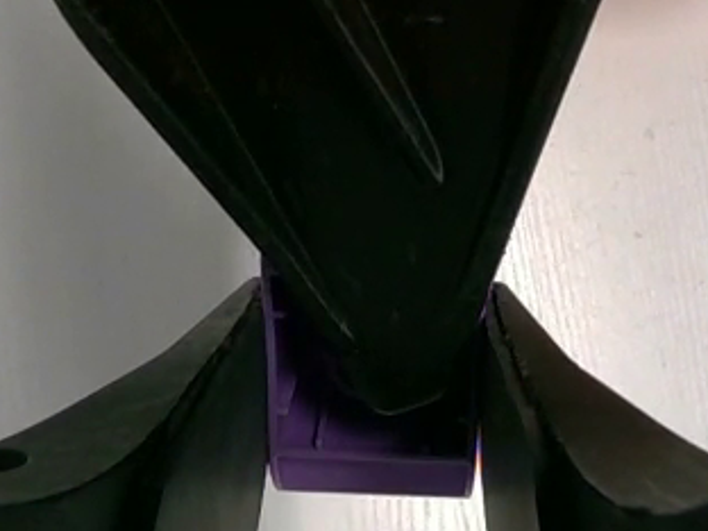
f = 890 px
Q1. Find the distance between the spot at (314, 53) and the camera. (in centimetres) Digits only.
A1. 9.7

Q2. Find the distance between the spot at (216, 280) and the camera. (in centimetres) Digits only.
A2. 32.1

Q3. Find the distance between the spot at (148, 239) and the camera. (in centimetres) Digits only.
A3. 32.1

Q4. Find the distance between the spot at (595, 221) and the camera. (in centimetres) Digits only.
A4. 33.6

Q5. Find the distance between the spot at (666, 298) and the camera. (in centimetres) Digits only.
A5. 33.4

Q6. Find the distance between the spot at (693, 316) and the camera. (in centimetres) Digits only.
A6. 33.3

